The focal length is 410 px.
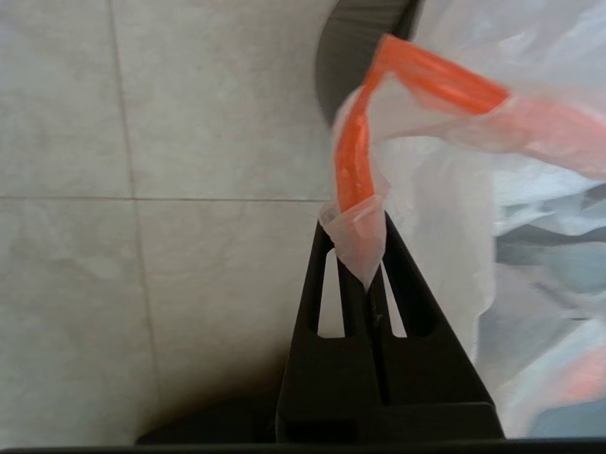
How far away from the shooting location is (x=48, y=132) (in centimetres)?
40.2

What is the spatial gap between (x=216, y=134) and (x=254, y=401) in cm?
37.3

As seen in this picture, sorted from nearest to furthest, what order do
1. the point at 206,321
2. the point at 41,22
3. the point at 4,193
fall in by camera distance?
the point at 41,22, the point at 4,193, the point at 206,321

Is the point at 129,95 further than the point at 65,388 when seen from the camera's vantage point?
No

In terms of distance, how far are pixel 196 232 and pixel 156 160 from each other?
0.09 metres

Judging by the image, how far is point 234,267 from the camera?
502 millimetres

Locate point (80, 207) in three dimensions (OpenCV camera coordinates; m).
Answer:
(-0.236, -0.020, 0.441)

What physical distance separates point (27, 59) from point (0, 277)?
9.68 inches

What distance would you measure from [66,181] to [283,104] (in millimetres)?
236

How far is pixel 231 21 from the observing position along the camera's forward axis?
37.9cm

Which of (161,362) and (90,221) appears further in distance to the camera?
(161,362)

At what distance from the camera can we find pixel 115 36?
0.37 meters

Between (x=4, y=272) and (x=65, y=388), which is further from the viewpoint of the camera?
(x=65, y=388)

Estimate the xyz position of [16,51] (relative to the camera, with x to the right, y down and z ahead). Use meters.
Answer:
(-0.250, -0.154, 0.366)

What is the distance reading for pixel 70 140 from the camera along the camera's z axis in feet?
1.34

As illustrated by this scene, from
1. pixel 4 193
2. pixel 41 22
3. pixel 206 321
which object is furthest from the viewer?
pixel 206 321

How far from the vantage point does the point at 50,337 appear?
517mm

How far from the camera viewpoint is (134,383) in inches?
22.56

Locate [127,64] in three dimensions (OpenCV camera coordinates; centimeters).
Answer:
(-16.1, -15.0, 38.3)

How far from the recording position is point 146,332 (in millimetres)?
533

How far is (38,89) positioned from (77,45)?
0.06 meters

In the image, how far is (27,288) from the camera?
47.9 cm

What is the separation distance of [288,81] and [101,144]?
196 millimetres
